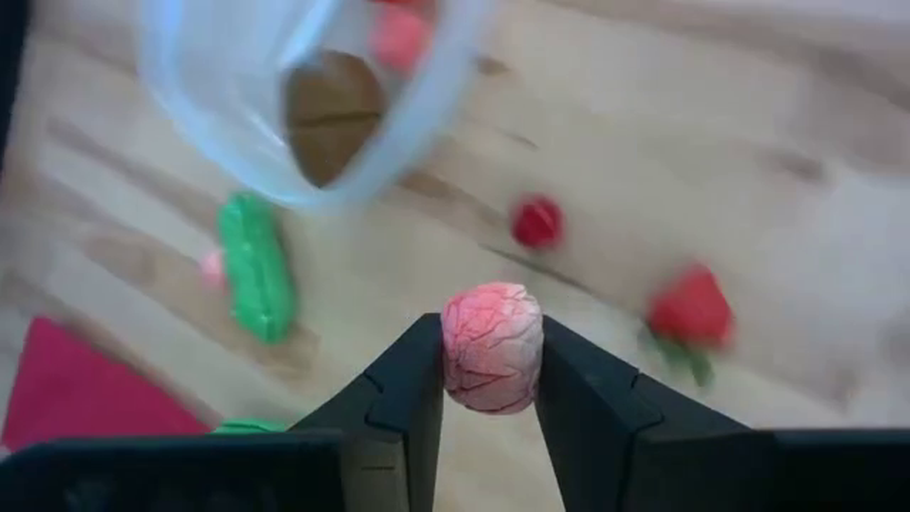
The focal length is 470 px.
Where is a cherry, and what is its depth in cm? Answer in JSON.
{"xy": [536, 222], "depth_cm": 20.4}
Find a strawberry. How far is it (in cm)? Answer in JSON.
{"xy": [688, 307], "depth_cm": 18.1}
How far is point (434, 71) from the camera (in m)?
0.186
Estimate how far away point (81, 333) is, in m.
0.346
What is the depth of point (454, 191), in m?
0.236
